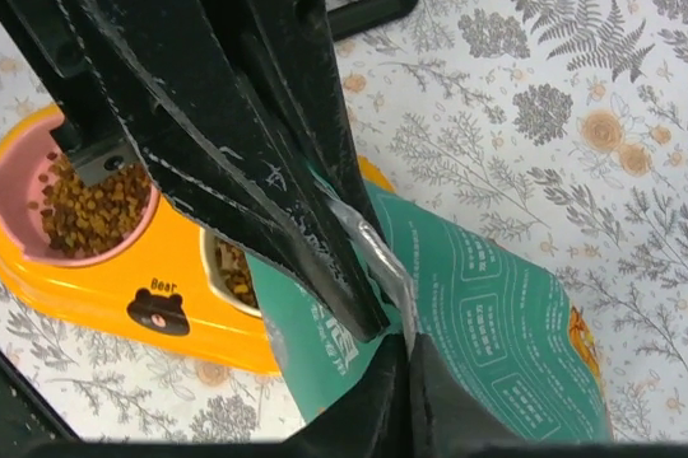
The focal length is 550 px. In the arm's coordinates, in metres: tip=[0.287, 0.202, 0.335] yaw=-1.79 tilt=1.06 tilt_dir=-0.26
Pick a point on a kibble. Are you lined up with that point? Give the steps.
Kibble: at (93, 214)
Going straight down, the gripper lands at: (392, 369)
Offset right in the image ≈ -0.247 m
Offset up in the image ≈ 0.127 m
Image right, in the arm's axes = (cos(yaw), sin(yaw)) = (cos(-1.79), sin(-1.79)) = (-0.217, -0.976)
Image up, in the arm's axes = (-sin(yaw), cos(yaw)) = (0.976, -0.217)
Move = offset right × image right + offset up × image up = -0.247 × (-0.217, -0.976) + 0.127 × (0.976, -0.217) = (0.178, 0.214) m
Goal = tip + move = (0.287, 0.202) + (0.178, 0.214) = (0.465, 0.416) m
Distance to move = √(0.178² + 0.214²) = 0.278 m
Lined up (within 0.02 m)? 0.278 ≥ 0.02, so no
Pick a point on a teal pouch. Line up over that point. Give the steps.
Teal pouch: at (502, 322)
Going straight down, the gripper lands at: (392, 369)
Offset right in the image ≈ 0.047 m
Offset up in the image ≈ 0.017 m
Image right, in the arm's axes = (cos(yaw), sin(yaw)) = (cos(-1.79), sin(-1.79)) = (-0.217, -0.976)
Image up, in the arm's axes = (-sin(yaw), cos(yaw)) = (0.976, -0.217)
Move = offset right × image right + offset up × image up = 0.047 × (-0.217, -0.976) + 0.017 × (0.976, -0.217) = (0.006, -0.050) m
Goal = tip + move = (0.287, 0.202) + (0.006, -0.050) = (0.293, 0.152) m
Distance to move = √(0.006² + (-0.050)²) = 0.050 m
Already lined up (within 0.02 m)? 0.050 ≥ 0.02, so no
